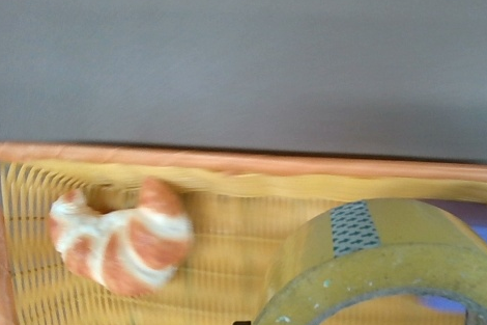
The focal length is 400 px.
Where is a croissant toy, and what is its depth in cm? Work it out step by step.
Location: (124, 237)
Opposite edges: (56, 249), (191, 230)
Size in pixels = sqrt((191 - 56)**2 + (249 - 230)**2) = 136 px
Actual size ~ 9.7 cm
Distance = focal length * actual size / size in pixels = 400 * 9.7 / 136 = 28.5 cm
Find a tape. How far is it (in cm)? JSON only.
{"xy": [420, 268], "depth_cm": 11.9}
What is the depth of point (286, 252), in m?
0.15
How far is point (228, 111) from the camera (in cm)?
29.3
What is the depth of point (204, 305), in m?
0.33
